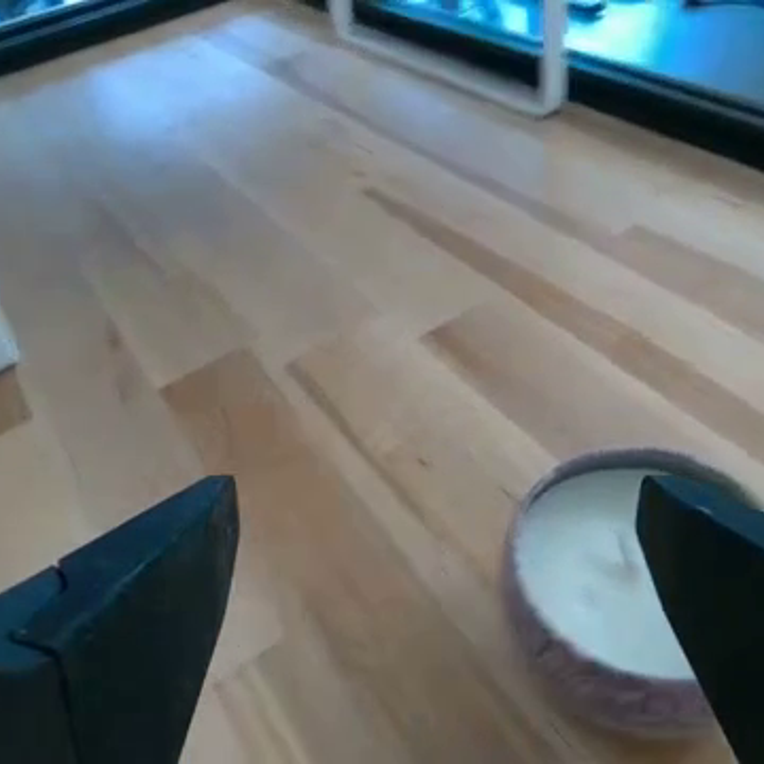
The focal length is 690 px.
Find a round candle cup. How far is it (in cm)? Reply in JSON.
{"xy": [582, 605], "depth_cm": 14.8}
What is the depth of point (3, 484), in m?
0.239
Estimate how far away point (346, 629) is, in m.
0.184
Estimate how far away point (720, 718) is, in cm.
8.7
